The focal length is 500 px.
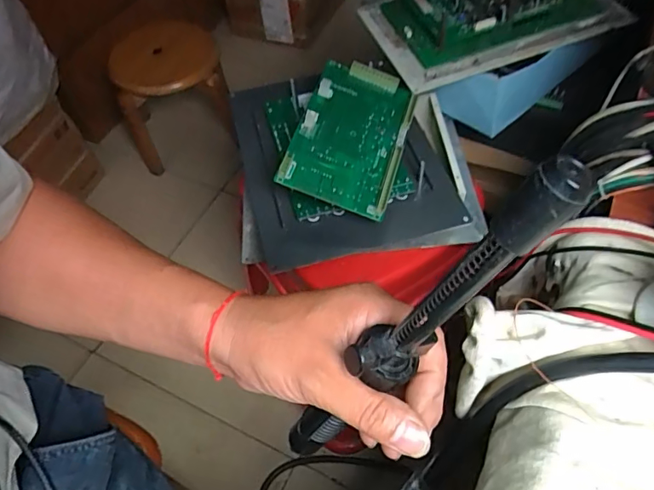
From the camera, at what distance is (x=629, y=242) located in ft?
1.132

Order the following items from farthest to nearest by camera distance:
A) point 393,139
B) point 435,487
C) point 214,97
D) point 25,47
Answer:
1. point 214,97
2. point 25,47
3. point 393,139
4. point 435,487

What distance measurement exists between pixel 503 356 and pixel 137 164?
123.0 cm

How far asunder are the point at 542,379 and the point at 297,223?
1.022 ft

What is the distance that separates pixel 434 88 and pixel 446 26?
84 mm

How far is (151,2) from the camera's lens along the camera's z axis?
1.338m

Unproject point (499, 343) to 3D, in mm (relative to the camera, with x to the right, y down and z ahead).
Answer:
(115, 66, 333)

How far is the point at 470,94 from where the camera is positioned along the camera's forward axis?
0.663 meters

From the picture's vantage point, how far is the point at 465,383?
0.357 m

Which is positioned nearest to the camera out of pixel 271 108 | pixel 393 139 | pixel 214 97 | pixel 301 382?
pixel 301 382

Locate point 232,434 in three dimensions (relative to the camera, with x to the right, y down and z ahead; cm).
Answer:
(-18.0, 35.8, 94.0)

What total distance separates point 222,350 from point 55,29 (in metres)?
1.142

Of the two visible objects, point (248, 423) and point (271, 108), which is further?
point (248, 423)

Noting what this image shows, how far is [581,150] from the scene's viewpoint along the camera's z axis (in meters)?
0.482

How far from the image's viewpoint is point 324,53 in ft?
4.813

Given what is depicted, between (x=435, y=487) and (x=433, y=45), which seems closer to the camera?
(x=435, y=487)

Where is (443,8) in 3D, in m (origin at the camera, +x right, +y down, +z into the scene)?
(0.155, -0.315, 0.661)

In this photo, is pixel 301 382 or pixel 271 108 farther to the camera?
pixel 271 108

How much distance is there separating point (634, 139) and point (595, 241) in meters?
0.124

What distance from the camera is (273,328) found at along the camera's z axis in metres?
0.267

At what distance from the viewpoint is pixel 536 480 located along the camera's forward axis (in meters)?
0.280

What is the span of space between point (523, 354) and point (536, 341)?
1.2 cm

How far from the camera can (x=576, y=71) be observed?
2.468 ft
